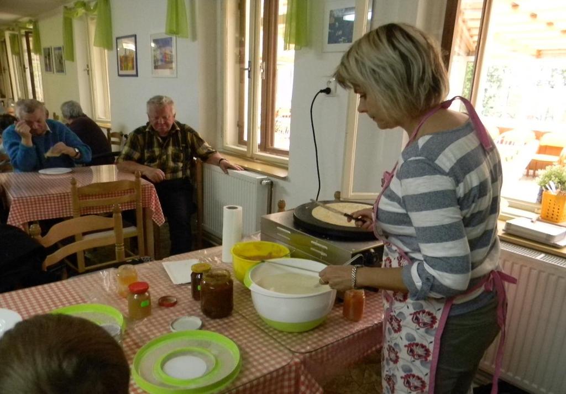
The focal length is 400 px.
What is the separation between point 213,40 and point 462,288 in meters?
2.96

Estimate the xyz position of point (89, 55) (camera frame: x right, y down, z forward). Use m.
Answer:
(-2.47, -1.81, 5.16)

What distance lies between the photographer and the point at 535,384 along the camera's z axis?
62.2 inches

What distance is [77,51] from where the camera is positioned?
5.17m

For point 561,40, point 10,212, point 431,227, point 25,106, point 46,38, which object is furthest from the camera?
point 46,38

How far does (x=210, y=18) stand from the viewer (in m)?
3.14

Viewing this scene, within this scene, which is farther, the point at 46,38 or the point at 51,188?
the point at 46,38

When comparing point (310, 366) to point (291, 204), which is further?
point (291, 204)

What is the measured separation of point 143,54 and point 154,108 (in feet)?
4.54

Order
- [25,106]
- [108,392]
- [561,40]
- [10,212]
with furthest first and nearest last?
[25,106] > [10,212] > [561,40] > [108,392]

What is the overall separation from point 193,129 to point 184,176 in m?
0.39

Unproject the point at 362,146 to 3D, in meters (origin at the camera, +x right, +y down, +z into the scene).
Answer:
(0.37, -0.23, 1.84)

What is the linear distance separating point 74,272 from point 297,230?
163 centimetres

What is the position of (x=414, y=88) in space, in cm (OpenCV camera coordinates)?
(26, -21, 79)

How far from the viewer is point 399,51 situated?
2.56ft

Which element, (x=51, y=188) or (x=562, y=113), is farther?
(x=51, y=188)

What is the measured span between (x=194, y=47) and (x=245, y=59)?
427 mm

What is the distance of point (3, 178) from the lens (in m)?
2.44

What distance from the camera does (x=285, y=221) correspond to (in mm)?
1317

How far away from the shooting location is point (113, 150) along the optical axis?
192 inches

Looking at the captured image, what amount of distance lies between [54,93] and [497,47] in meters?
6.23

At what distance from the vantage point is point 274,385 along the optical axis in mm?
852

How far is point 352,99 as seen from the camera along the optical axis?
178cm
